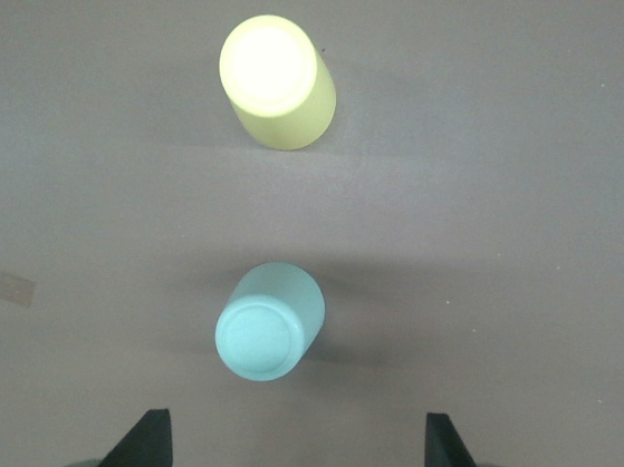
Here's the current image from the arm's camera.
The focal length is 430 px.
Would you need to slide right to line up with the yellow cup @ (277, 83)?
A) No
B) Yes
A
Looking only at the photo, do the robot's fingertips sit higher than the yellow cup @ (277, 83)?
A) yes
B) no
B
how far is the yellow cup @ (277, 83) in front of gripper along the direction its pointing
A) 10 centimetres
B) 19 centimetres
A
